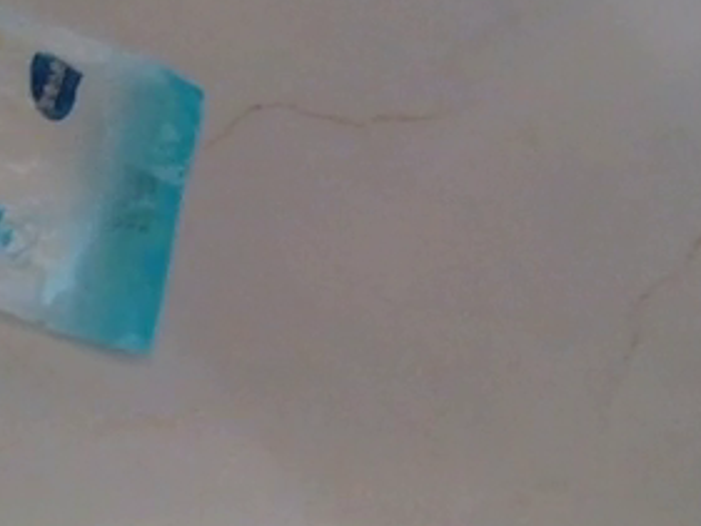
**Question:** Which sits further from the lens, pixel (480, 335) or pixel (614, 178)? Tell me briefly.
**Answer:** Comparing how far pixel (614, 178) and pixel (480, 335) are from the camera, the farther is pixel (614, 178).

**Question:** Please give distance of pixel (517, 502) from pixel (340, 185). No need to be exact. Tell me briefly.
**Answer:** Pixel (517, 502) and pixel (340, 185) are 5 inches apart.

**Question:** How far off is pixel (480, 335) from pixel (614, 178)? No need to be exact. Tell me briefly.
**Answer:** The direct distance between pixel (614, 178) and pixel (480, 335) works out to 4 inches.

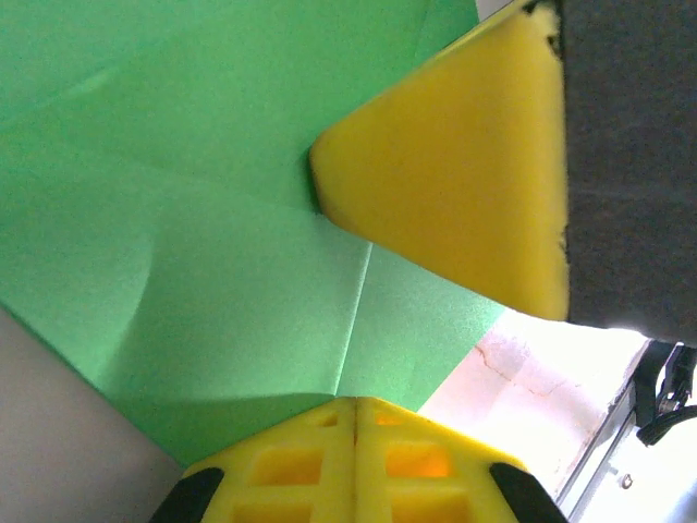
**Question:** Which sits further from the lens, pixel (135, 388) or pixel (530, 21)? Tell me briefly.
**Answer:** Comparing how far pixel (530, 21) and pixel (135, 388) are from the camera, the farther is pixel (135, 388).

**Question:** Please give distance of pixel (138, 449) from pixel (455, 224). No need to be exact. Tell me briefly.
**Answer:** Pixel (138, 449) and pixel (455, 224) are 2 inches apart.

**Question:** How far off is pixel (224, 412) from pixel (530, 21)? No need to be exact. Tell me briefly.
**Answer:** The direct distance between pixel (530, 21) and pixel (224, 412) works out to 3 inches.

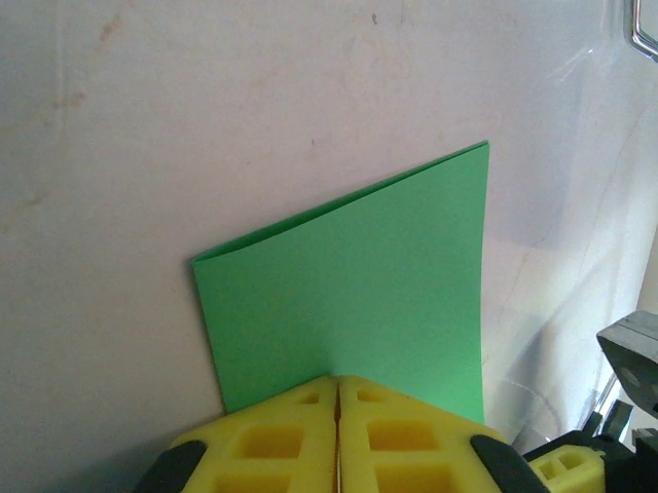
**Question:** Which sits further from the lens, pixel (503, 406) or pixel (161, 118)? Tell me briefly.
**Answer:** Comparing how far pixel (161, 118) and pixel (503, 406) are from the camera, the farther is pixel (503, 406).

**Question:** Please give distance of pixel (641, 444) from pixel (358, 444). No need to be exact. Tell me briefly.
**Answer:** Pixel (641, 444) and pixel (358, 444) are 8 inches apart.

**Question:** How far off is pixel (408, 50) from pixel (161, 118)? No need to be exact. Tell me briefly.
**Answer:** The direct distance between pixel (161, 118) and pixel (408, 50) works out to 2 inches.

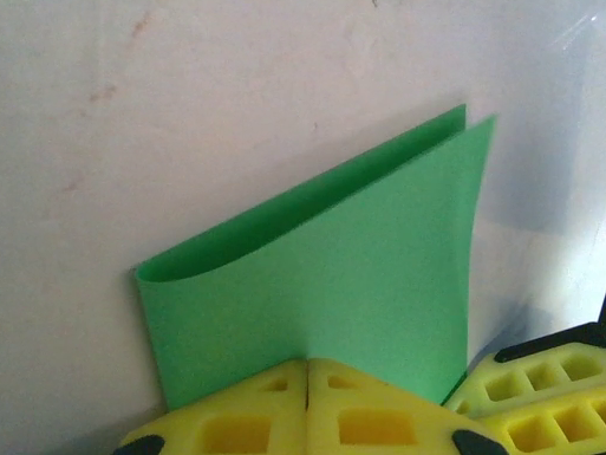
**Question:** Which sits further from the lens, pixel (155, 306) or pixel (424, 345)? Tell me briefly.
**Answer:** Comparing how far pixel (424, 345) and pixel (155, 306) are from the camera, the farther is pixel (424, 345).

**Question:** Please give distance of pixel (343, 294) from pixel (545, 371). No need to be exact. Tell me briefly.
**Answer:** Pixel (343, 294) and pixel (545, 371) are 4 inches apart.

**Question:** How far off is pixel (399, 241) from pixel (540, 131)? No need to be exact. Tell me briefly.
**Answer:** The direct distance between pixel (540, 131) and pixel (399, 241) works out to 3 inches.

